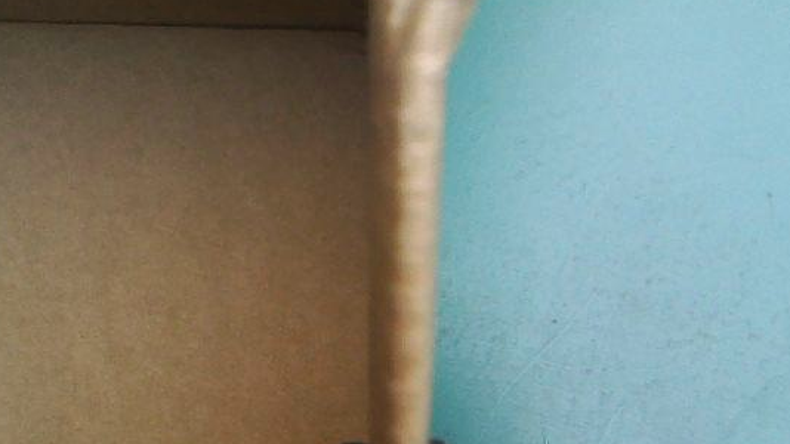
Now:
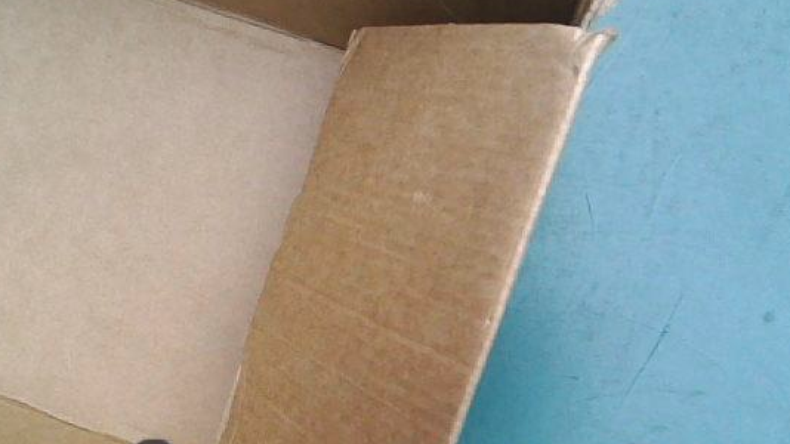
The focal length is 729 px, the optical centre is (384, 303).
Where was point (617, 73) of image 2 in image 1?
[575, 335]
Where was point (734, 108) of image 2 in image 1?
[668, 376]
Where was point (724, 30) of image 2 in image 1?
[662, 313]
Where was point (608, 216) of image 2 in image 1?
out of view
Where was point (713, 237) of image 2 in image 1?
out of view
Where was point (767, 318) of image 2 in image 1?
out of view
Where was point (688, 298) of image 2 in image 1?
out of view
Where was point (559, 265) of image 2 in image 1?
out of view
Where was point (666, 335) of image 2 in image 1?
out of view
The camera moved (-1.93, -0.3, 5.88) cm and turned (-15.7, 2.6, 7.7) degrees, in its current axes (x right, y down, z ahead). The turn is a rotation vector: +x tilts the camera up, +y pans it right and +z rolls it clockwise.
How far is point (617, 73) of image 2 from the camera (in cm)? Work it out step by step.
In image 1: (575, 335)
Lens distortion: small
Without the rotation = (575, 335) rotated by (15.7, -2.6, -7.7) degrees = (534, 109)
Shift in x = 534 - 617 = -83 px
Pixels from centre = 534 - 384 = 150 px
Depth = (focal length · move right - pixels from centre · move ahead) / shift = (729 · (-1.93) - 150 · 5.88) / (-83) = (-1406.97 - 882) / (-83) = -2288.97 / (-83) = 27.6 cm
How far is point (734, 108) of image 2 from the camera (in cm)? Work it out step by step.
In image 1: (668, 376)
Lens distortion: small
Without the rotation = (668, 376) rotated by (15.7, -2.6, -7.7) degrees = (629, 139)
Shift in x = 629 - 734 = -105 px
Pixels from centre = 629 - 384 = 245 px
Depth = (focal length · move right - pixels from centre · move ahead) / shift = (729 · (-1.93) - 245 · 5.88) / (-105) = (-1406.97 - 1440.6) / (-105) = -2847.57 / (-105) = 27.1 cm
